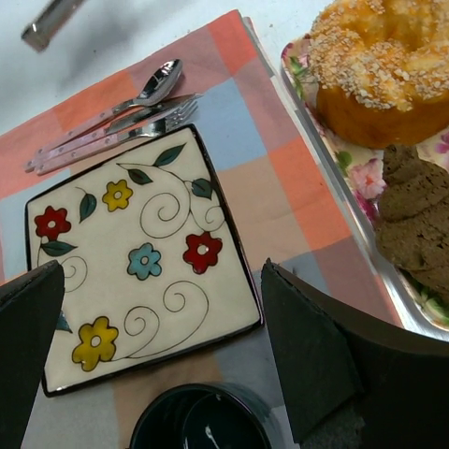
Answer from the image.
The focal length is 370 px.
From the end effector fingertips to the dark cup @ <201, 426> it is 19 cm.
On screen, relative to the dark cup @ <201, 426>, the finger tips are higher.
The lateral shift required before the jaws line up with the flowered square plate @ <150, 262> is 2 cm left.
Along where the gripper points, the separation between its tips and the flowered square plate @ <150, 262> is 11 cm.
